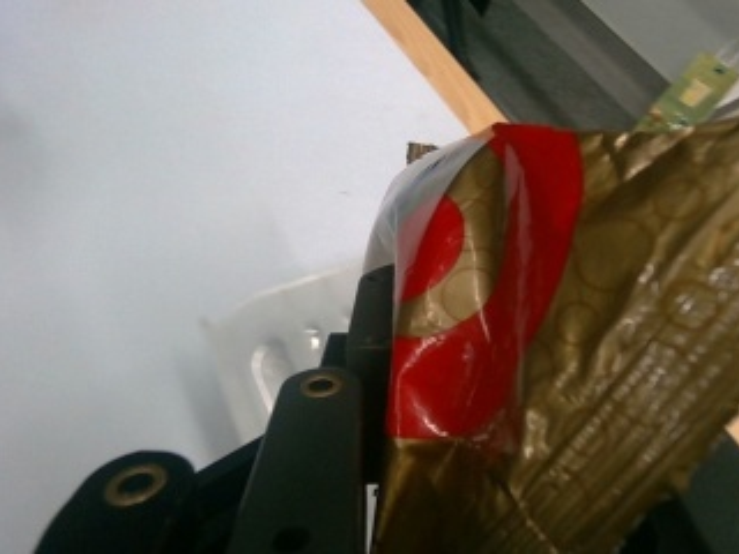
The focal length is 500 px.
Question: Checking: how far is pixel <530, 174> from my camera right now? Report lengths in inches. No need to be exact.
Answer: 3 inches

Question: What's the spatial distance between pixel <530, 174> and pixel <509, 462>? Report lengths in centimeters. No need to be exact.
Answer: 4 centimeters

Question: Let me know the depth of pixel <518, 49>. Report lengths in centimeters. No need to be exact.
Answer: 147 centimeters

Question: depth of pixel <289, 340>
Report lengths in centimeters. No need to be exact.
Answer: 32 centimeters

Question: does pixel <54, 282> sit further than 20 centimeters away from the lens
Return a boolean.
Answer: true

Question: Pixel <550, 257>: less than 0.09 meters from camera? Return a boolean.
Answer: true

